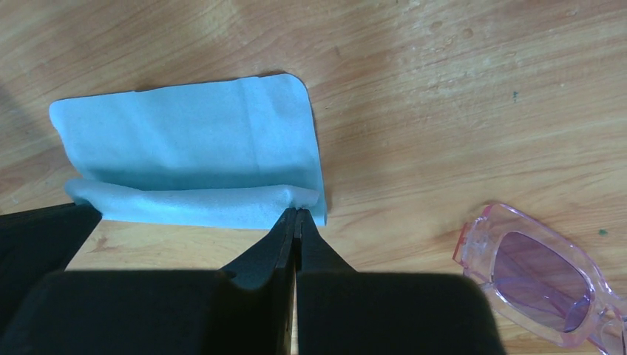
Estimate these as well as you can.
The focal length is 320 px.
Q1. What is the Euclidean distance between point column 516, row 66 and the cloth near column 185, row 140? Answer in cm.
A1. Looks like 14.5 cm.

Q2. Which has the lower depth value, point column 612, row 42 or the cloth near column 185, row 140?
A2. Point column 612, row 42, I think.

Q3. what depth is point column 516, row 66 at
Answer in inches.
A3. 4.5 in.

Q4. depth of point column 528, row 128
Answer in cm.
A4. The depth is 12.5 cm.

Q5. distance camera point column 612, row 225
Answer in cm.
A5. I'd say 14.0 cm.

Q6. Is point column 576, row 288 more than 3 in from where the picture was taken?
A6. yes

